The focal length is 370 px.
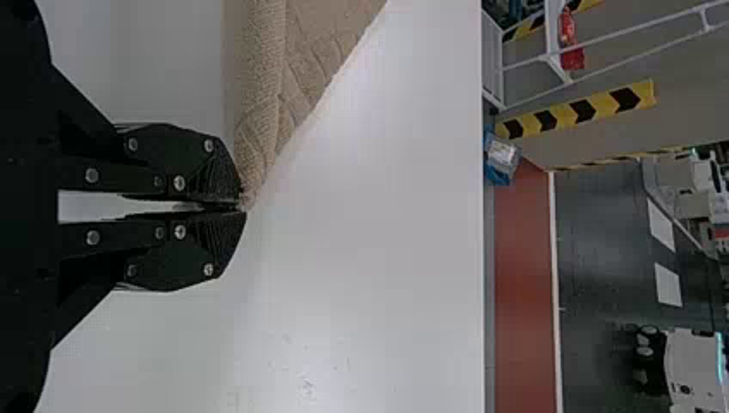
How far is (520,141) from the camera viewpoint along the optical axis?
2.300m

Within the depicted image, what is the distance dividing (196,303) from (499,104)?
2.251 m

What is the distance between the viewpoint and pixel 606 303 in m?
3.472

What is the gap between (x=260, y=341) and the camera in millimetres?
260

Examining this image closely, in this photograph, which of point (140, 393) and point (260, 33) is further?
point (260, 33)

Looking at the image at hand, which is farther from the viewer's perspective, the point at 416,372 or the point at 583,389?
the point at 583,389

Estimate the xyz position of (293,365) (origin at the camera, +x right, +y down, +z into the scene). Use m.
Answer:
(-0.057, 0.119, 0.275)

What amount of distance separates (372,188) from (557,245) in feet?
9.463

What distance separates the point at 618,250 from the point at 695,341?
1079 millimetres

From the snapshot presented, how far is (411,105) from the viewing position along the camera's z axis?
16.21 inches

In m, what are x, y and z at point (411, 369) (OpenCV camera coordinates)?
(0.040, 0.159, 0.360)

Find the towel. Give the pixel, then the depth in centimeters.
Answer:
(275, 85), 27.1 centimeters

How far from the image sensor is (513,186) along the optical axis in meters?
2.384

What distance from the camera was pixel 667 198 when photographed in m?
6.192

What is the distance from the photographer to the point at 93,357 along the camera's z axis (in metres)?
0.195

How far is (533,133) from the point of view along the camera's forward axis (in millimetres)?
2163

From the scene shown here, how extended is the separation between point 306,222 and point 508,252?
83.95 inches

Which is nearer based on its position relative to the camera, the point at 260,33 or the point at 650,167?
the point at 260,33
